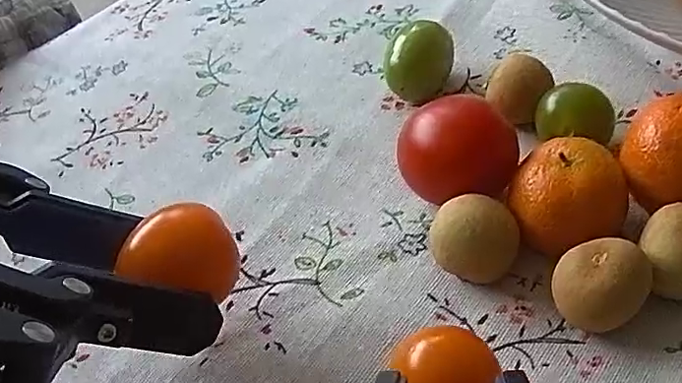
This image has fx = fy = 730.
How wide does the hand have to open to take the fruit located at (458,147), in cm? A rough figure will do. 4
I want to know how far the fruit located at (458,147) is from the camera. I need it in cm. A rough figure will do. 22
